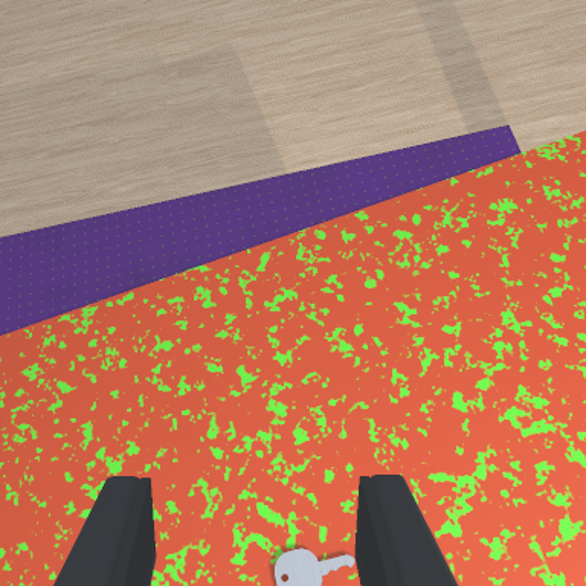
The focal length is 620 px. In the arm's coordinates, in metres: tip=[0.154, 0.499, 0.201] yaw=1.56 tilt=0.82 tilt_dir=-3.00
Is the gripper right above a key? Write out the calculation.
Key: pixel (307, 568)
Going straight down, the gripper lands at: (337, 580)
Gap right in the image ≈ -0.015 m
Gap up in the image ≈ 0.007 m
Image right, in the arm's axes = (cos(yaw), sin(yaw)) = (cos(1.56), sin(1.56)) = (0.011, 1.000)
Image up, in the arm's axes = (-sin(yaw), cos(yaw)) = (-1.000, 0.011)
Move = gap right · image right + gap up · image up = -0.015 · (0.011, 1.000) + 0.007 · (-1.000, 0.011) = (-0.007, -0.015) m
New position = tip + move = (0.154, 0.499) + (-0.007, -0.015) = (0.147, 0.484) m
Length of the move = √((-0.007)² + (-0.015)²) = 0.017 m
Lined up (within 0.02 m)? 0.017 < 0.02, so yes
